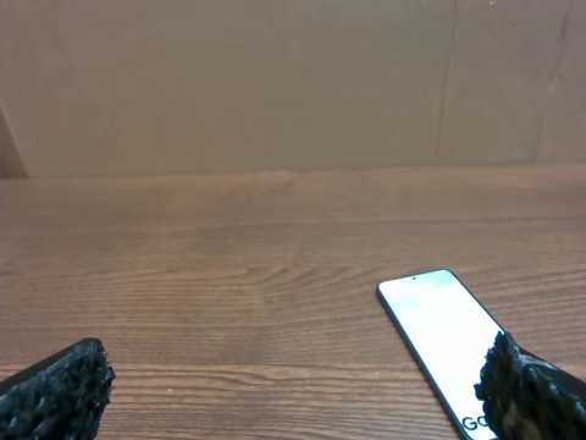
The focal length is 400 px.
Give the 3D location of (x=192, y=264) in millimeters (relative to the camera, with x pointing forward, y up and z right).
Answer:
(421, -47, -106)

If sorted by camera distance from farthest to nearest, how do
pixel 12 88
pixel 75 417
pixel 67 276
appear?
pixel 12 88, pixel 67 276, pixel 75 417

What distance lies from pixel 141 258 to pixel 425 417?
323mm

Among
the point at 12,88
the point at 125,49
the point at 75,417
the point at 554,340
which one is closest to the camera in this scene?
the point at 75,417

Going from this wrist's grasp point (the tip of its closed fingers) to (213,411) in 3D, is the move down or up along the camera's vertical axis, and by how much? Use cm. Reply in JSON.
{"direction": "down", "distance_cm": 9.7}

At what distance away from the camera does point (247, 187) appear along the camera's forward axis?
1.884 ft

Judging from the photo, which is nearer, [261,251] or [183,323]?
[183,323]

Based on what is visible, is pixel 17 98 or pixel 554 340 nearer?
pixel 554 340

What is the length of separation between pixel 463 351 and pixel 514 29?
0.436m

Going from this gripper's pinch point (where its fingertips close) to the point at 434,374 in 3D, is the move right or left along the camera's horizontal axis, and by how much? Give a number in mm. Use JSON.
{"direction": "right", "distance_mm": 96}

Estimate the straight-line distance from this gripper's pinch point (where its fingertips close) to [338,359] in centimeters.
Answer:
22.1

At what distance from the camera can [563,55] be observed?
51.1cm

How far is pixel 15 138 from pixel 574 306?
756 mm

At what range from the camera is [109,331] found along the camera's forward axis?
34.4 centimetres

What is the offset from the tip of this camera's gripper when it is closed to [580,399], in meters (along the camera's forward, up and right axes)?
(-0.029, 0.003, 0.048)

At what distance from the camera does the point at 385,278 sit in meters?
0.380

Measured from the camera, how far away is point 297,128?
58.3cm

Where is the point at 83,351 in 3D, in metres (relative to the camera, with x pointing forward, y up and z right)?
(0.086, -0.028, -0.045)

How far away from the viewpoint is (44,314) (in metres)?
0.369

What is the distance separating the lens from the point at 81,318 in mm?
362

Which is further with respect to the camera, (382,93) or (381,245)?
(382,93)

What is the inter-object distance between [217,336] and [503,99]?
0.493 meters

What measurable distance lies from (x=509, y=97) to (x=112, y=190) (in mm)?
589

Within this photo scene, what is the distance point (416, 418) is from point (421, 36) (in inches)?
18.11

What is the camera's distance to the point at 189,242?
1.508ft

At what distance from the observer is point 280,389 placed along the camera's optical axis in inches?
11.13

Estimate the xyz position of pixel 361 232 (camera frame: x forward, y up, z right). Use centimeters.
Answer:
(45.3, -1.5, 7.9)
